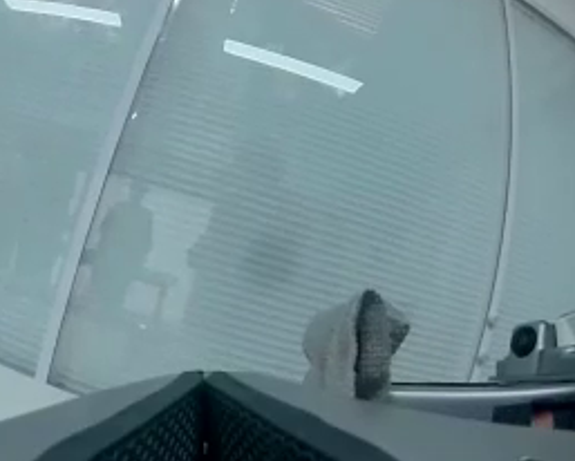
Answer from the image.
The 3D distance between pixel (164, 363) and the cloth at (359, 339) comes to 69 cm.
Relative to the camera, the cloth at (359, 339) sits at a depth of 12 cm.
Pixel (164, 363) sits 69 cm from the camera.
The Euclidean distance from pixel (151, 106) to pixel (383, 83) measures 61 cm.
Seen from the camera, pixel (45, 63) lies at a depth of 63 cm.
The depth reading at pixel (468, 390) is 13 cm.
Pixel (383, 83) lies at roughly 88 cm from the camera.
